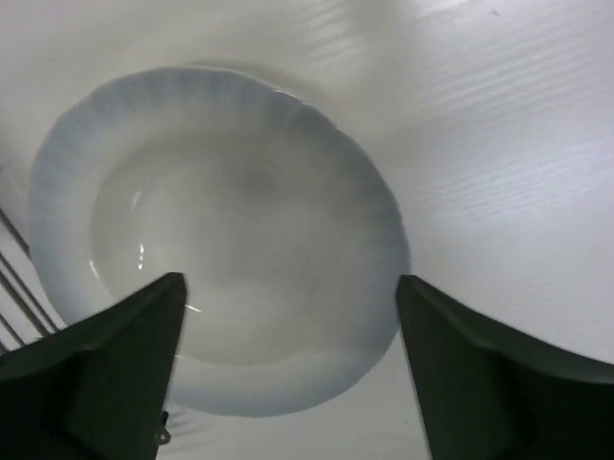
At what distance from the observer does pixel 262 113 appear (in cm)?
20.0

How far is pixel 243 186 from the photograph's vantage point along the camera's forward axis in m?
0.218

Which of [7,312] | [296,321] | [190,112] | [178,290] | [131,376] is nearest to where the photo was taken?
[131,376]

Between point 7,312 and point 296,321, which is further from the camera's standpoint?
point 7,312

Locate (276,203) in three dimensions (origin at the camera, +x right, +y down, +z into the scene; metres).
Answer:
(-0.015, -0.013, 0.219)

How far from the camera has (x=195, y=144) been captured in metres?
0.212

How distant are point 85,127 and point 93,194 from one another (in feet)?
0.120

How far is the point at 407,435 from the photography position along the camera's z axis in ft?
0.902

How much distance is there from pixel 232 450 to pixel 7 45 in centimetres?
27.8

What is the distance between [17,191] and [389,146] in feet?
0.667

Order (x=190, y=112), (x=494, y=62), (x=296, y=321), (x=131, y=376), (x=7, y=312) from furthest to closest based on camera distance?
(x=7, y=312)
(x=296, y=321)
(x=190, y=112)
(x=494, y=62)
(x=131, y=376)

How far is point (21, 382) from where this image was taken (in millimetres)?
60

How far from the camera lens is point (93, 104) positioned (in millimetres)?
210

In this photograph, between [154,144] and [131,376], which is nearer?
[131,376]

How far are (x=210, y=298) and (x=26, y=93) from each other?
14.2 centimetres

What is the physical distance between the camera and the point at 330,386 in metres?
0.246

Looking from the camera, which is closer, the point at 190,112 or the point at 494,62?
the point at 494,62

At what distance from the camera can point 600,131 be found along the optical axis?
0.185 meters

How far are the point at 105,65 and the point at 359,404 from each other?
233mm

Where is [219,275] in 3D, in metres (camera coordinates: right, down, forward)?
(-0.048, 0.025, 0.243)

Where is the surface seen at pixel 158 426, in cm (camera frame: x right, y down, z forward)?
(-4.1, 5.4, 12.1)

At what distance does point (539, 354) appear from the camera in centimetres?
8.1

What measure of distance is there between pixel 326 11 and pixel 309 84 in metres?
0.030
